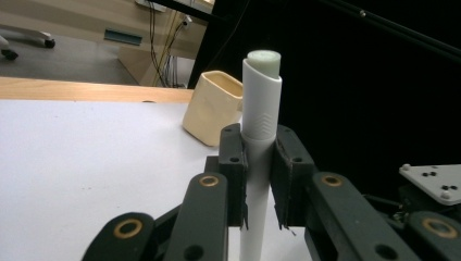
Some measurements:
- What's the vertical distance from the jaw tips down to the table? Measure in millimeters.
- 180 mm
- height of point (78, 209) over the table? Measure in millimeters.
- 0 mm
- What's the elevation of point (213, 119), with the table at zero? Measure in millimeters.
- 56 mm
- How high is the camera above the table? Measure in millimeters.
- 232 mm
